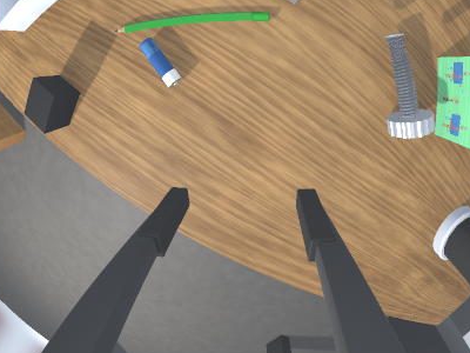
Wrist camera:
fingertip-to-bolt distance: 0.17 metres
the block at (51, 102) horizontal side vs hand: left
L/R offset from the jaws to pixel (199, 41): 0.05 metres left
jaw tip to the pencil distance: 0.16 metres
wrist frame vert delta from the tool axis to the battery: 0.07 metres up
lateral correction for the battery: left
